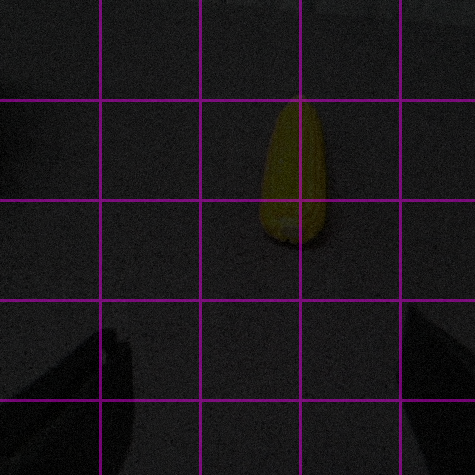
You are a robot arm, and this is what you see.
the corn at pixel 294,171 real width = 0.051 m
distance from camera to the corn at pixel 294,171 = 0.376 m
